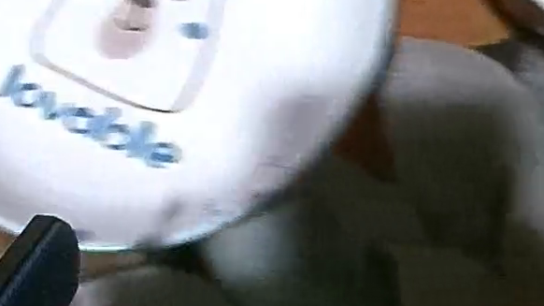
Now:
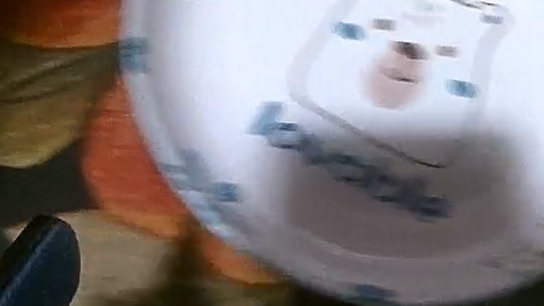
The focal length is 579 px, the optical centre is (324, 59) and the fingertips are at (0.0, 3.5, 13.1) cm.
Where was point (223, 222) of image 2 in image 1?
out of view
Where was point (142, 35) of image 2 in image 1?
out of view
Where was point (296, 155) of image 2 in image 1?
[35, 112]
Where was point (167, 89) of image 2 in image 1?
out of view
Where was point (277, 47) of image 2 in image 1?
[21, 14]
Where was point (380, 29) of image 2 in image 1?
out of view
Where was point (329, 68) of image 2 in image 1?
[65, 27]
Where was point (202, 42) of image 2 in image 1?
out of view
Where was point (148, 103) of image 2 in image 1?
out of view
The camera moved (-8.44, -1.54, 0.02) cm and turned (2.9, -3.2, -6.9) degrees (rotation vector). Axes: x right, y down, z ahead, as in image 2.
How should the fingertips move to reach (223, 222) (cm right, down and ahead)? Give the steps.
Match in image 1: out of view, so can't triangulate
Depth by eye ~ 15.2 cm
Right of the camera ~ -2.8 cm
Down from the camera ~ 4.5 cm
Offset = (right, down, depth) - fingertips = (-2.8, 4.5, 15.2) - (0.0, 3.5, 13.1) = (-2.8, 1.0, 2.1) cm
Between the fingers? no
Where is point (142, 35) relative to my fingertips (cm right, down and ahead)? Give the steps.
Match in image 1: out of view, so can't triangulate
Depth by eye ~ 17.1 cm
Right of the camera ~ -5.6 cm
Down from the camera ~ -0.8 cm
Offset = (right, down, depth) - fingertips = (-5.6, -0.8, 17.1) - (0.0, 3.5, 13.1) = (-5.6, -4.3, 4.0) cm
Between the fingers? no
